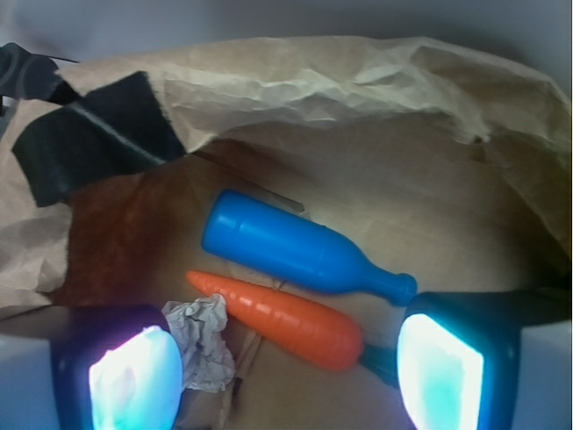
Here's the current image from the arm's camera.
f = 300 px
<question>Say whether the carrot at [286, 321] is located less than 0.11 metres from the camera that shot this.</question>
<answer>nope</answer>
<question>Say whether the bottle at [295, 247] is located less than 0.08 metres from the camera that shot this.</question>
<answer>nope</answer>
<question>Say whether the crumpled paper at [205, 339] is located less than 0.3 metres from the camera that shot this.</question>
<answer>yep</answer>
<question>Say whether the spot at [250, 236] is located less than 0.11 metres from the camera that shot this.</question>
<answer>nope</answer>
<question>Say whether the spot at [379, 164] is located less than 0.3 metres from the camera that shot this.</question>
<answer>yep</answer>
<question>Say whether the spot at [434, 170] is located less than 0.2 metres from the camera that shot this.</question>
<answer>yep</answer>
